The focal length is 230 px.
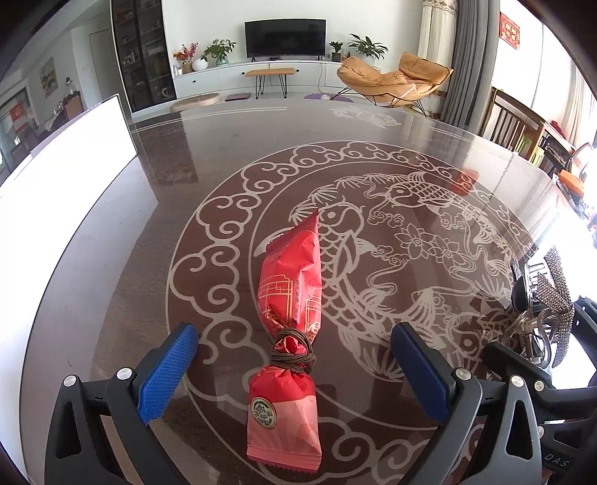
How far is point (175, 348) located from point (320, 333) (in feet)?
0.231

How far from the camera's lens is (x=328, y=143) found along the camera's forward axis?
23.3 cm

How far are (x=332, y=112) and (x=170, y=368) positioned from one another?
0.376m

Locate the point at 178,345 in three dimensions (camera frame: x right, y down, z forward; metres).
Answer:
(-0.050, 0.038, 0.087)

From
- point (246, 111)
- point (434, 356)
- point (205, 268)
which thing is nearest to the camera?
point (434, 356)

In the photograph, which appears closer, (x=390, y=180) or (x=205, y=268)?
(x=205, y=268)

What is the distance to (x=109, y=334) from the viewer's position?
4.21 inches

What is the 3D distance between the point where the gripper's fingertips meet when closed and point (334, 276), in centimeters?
3.5

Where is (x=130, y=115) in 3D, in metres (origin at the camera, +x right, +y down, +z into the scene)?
(-2.283, -2.010, 2.139)

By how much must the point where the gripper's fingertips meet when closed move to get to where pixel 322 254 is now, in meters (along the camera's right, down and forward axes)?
(0.019, -0.037, 0.012)

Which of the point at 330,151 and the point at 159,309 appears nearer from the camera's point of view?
the point at 159,309

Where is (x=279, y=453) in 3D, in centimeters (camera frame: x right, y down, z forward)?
(-0.5, 7.2, 6.2)

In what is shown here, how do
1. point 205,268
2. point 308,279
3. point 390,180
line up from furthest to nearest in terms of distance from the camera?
point 390,180 > point 205,268 > point 308,279

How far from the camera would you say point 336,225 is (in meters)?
0.157

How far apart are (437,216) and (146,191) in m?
0.272

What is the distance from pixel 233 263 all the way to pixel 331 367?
0.083 m

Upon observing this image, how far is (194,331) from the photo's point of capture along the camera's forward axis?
0.346 feet

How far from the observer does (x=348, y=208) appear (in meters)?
0.167

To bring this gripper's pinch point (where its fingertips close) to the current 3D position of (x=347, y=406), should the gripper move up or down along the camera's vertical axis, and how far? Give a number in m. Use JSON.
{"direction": "down", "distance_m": 0.035}

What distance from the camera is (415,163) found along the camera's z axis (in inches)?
8.51

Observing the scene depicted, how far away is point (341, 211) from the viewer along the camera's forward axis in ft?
0.544

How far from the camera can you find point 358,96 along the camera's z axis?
70.56 inches

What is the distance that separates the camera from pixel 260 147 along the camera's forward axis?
0.747ft

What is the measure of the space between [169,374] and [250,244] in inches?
3.71

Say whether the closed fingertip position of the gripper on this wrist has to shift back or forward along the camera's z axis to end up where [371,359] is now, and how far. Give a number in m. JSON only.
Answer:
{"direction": "back", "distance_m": 0.027}

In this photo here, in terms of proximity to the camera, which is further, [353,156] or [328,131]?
[328,131]

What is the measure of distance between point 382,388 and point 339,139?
0.828 ft
